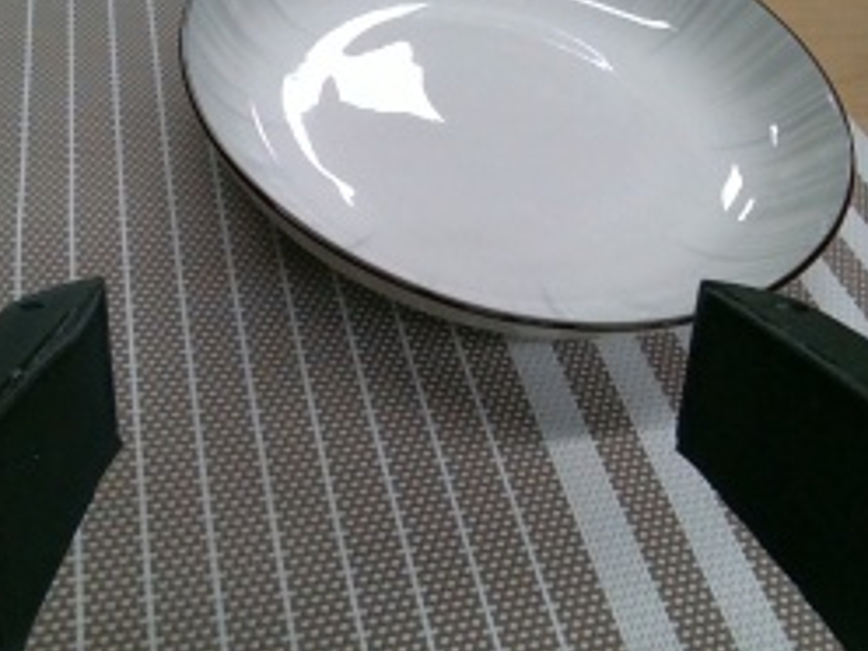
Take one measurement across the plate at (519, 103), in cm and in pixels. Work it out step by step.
True size ≈ 17.2 cm
Opposite edges: (183, 18), (846, 207)
Size in the image = sqrt((846 - 183)^2 + (207 - 18)^2) = 689 px
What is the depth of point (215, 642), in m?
0.141
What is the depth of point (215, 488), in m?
0.159
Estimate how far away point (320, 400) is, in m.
0.173
